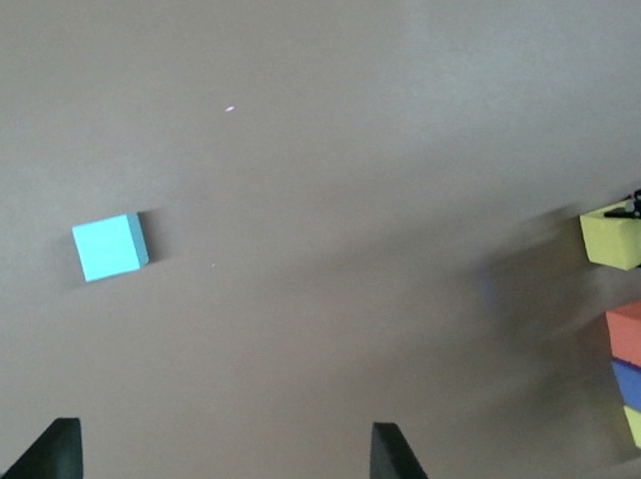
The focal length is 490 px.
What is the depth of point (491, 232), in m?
0.594
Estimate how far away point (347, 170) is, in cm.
57.6
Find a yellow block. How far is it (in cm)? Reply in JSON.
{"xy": [620, 243], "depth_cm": 53.7}
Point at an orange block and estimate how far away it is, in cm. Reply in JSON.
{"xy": [634, 323], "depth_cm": 57.7}
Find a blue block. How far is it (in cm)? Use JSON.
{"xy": [109, 243], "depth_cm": 51.4}
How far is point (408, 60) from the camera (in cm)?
56.4
